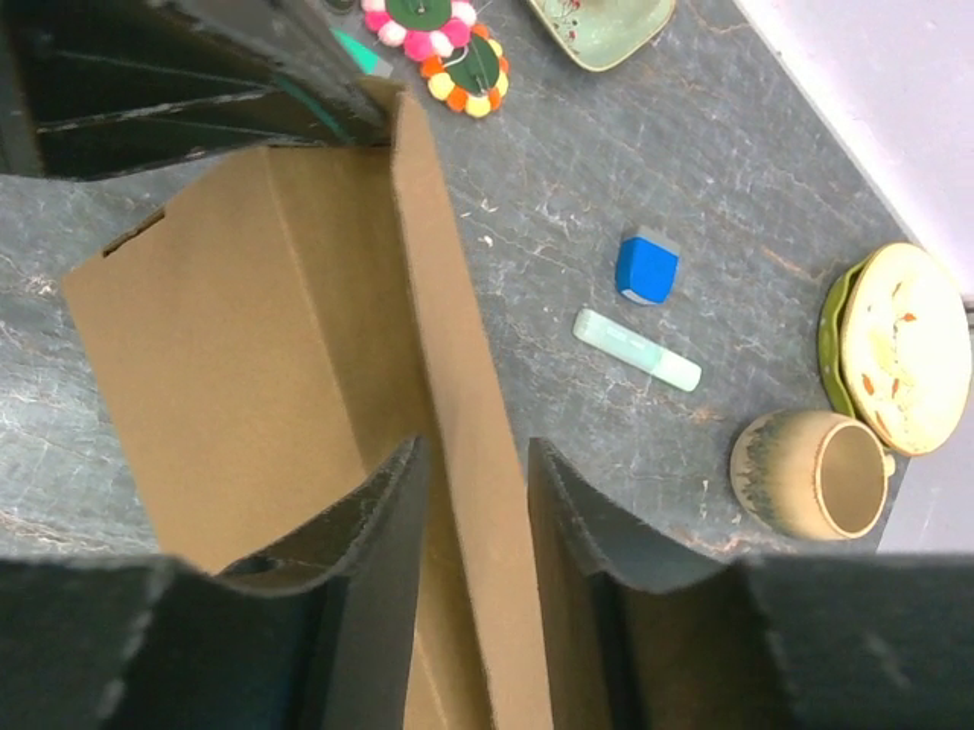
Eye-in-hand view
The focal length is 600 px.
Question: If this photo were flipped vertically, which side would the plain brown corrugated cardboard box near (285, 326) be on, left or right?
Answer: left

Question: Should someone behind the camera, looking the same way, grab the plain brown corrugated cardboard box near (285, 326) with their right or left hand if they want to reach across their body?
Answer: right

